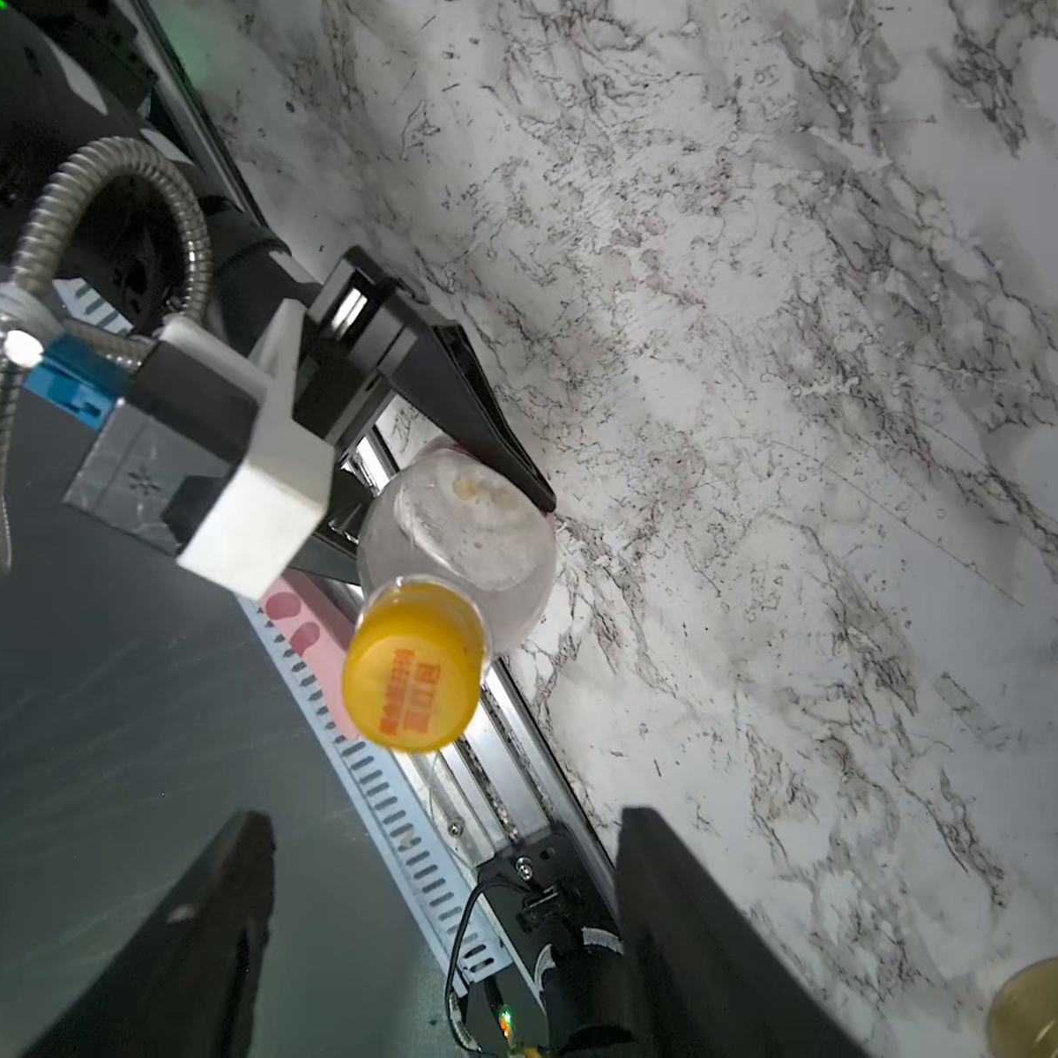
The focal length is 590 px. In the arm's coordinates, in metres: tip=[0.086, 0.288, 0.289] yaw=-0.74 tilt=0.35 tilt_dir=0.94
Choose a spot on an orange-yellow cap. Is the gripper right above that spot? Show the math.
Orange-yellow cap: at (419, 641)
Where the gripper would land: (475, 547)
Offset right in the picture: about -0.008 m
Offset up in the picture: about 0.025 m, ignoring height (the point only appears below the landing spot because of the viewpoint)
Picture right, in the arm's axes = (cos(yaw), sin(yaw)) = (cos(-0.74), sin(-0.74)) = (0.738, -0.674)
Picture up, in the arm's axes = (-sin(yaw), cos(yaw)) = (0.674, 0.738)
Move = offset right * picture right + offset up * picture up = -0.008 * (0.738, -0.674) + 0.025 * (0.674, 0.738) = (0.011, 0.024) m
Target = tip + move = (0.086, 0.288) + (0.011, 0.024) = (0.097, 0.312) m
Length of the move = sqrt(0.011^2 + 0.024^2) = 0.026 m
Lined up (within 0.02 m)? 0.026 >= 0.02, so no
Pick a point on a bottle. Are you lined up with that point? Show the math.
Bottle: at (454, 541)
Where the gripper would land: (475, 547)
Offset right in the picture: about -0.005 m
Offset up in the picture: about 0.033 m
Picture right, in the arm's axes = (cos(yaw), sin(yaw)) = (cos(-0.74), sin(-0.74)) = (0.738, -0.674)
Picture up, in the arm's axes = (-sin(yaw), cos(yaw)) = (0.674, 0.738)
Move = offset right * picture right + offset up * picture up = -0.005 * (0.738, -0.674) + 0.033 * (0.674, 0.738) = (0.019, 0.028) m
Target = tip + move = (0.086, 0.288) + (0.019, 0.028) = (0.105, 0.316) m
Length of the move = sqrt(0.019^2 + 0.028^2) = 0.034 m
Lined up (within 0.02 m)? 0.034 >= 0.02, so no
